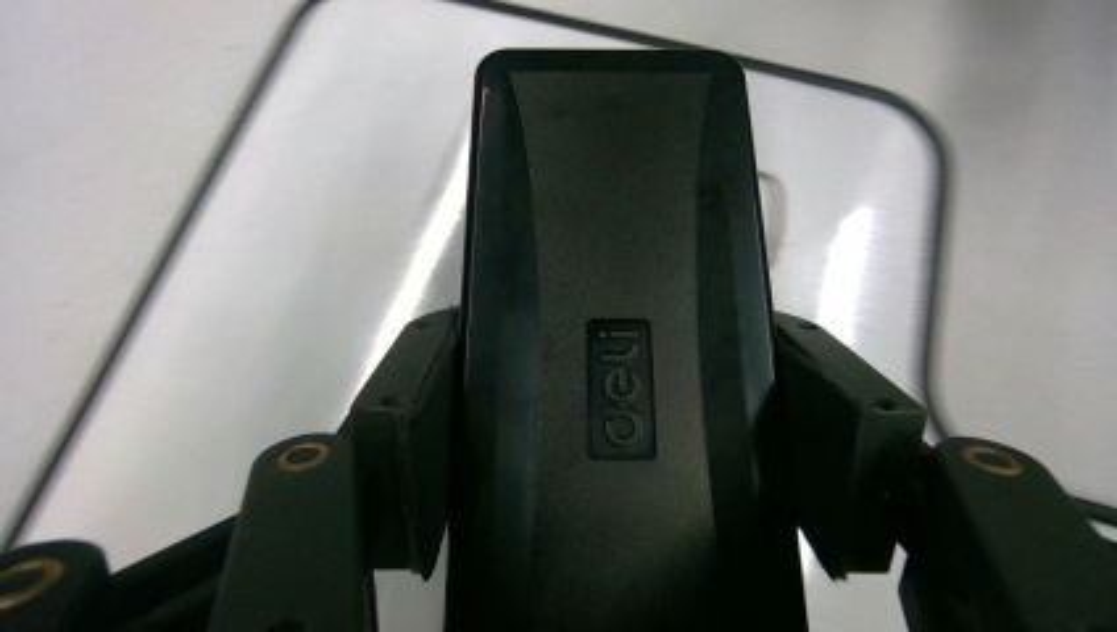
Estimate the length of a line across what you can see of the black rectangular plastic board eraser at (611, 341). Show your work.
Real size ≈ 4.3 cm
Opposite edges: (462, 341), (770, 341)
Apparent size = 770 − 462 = 308 px
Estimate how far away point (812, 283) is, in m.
0.12
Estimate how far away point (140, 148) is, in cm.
13.9
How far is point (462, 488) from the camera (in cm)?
7.4
